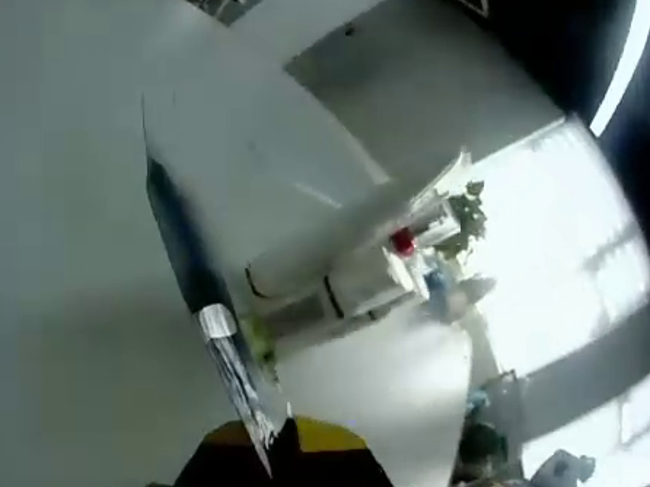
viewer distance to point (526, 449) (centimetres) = 167.6
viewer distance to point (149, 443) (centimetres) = 11.1
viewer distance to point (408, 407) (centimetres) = 40.8
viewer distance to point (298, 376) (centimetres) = 23.8
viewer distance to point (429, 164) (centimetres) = 14.3
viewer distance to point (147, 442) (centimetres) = 11.1
